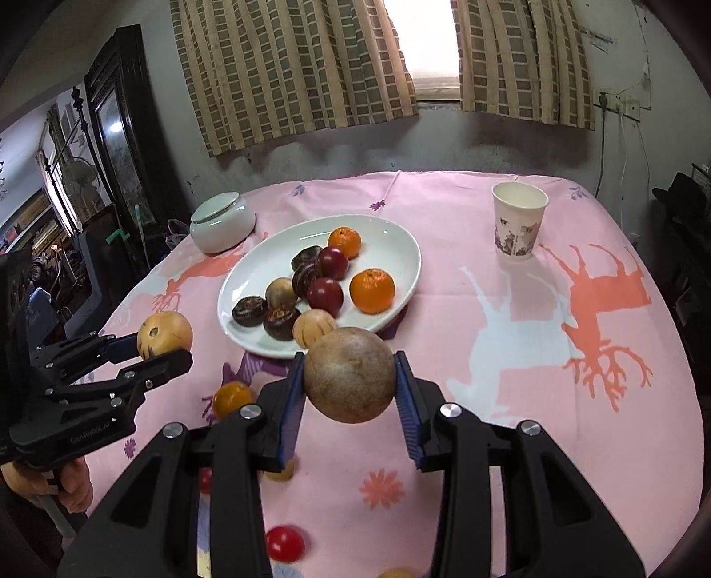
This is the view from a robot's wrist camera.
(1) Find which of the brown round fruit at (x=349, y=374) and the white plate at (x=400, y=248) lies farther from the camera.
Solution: The white plate
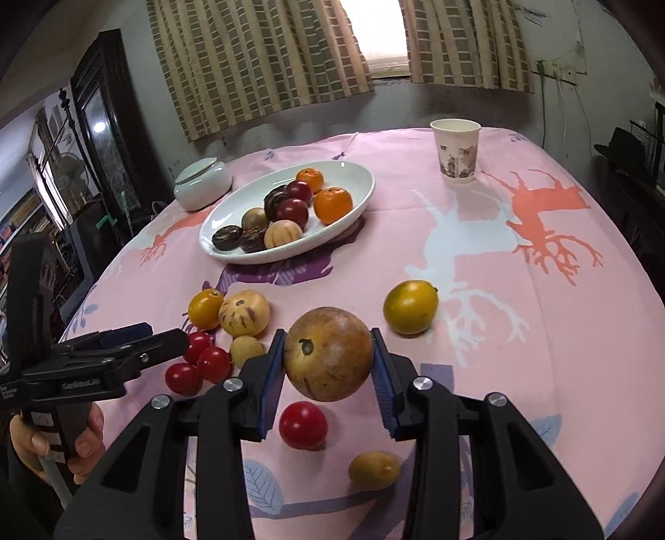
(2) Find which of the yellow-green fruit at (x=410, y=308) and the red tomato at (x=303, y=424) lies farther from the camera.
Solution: The yellow-green fruit
